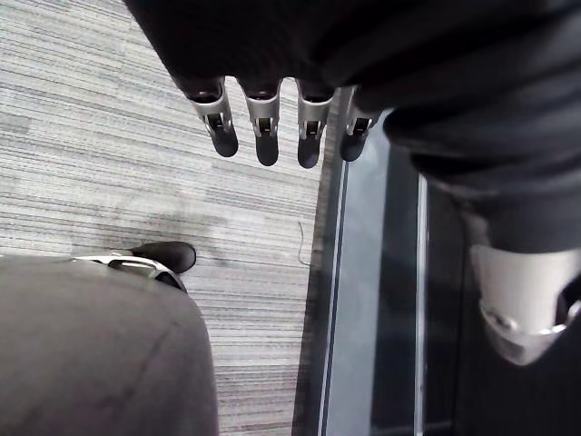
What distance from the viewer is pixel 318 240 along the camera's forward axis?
649mm

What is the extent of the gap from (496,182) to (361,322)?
52.4 centimetres

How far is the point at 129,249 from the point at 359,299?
44.7 cm

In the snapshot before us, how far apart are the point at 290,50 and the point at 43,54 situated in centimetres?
66.9

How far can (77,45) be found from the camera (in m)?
0.50

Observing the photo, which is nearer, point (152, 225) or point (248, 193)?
point (152, 225)

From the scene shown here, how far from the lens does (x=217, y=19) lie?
2.48 inches

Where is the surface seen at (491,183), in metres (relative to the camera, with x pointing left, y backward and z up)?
(-0.049, -0.071, 0.011)

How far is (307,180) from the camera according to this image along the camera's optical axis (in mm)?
644

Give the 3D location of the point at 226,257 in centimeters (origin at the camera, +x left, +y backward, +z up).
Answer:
(15.2, -57.6, -6.6)

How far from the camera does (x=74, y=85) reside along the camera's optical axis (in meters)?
0.50

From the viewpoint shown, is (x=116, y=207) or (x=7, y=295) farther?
(x=116, y=207)

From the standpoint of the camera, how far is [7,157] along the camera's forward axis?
0.46 meters

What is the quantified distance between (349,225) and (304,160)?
373 mm

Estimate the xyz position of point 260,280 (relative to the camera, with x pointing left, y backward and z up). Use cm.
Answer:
(8.5, -59.9, -11.7)

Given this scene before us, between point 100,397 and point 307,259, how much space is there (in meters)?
0.57

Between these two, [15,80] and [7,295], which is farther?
[15,80]

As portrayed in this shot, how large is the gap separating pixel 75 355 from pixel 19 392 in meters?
0.01

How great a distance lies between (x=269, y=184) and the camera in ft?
2.01

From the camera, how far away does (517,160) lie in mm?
63

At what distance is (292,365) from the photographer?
0.61 metres
